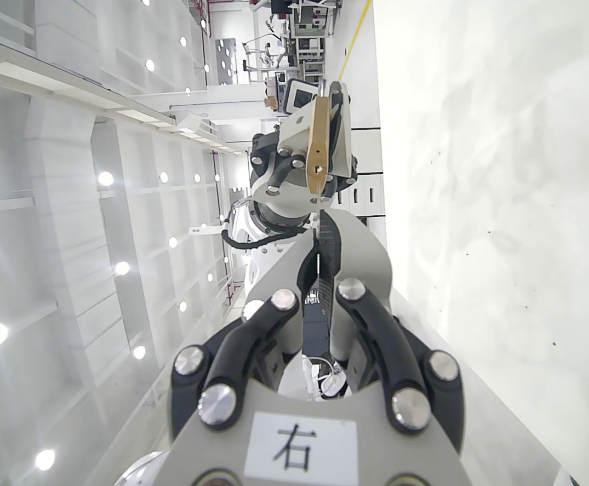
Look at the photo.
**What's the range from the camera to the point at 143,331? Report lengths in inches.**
Close to 166.3 inches.

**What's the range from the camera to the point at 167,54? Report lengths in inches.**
Close to 188.3 inches.

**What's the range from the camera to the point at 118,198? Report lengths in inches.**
Close to 152.2 inches.

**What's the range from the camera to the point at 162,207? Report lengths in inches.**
Close to 188.8 inches.

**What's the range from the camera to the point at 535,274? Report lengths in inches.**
Close to 7.5 inches.

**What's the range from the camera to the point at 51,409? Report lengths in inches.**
Close to 109.4 inches.

